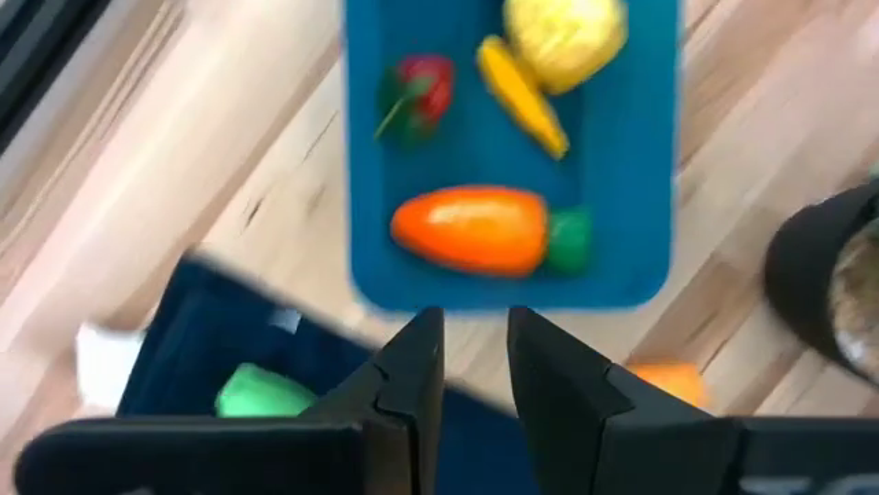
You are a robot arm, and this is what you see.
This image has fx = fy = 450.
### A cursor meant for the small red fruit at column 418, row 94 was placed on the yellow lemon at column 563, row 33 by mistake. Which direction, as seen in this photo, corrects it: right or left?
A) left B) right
A

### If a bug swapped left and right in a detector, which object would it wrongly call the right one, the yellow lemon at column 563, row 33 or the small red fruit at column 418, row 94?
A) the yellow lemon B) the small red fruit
B

